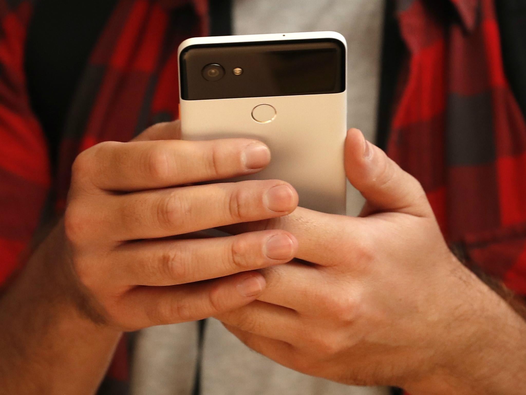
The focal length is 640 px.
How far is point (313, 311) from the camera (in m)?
0.305
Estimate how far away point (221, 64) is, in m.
0.290
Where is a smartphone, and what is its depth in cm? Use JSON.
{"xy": [274, 104], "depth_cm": 29.6}
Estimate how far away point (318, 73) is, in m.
0.293
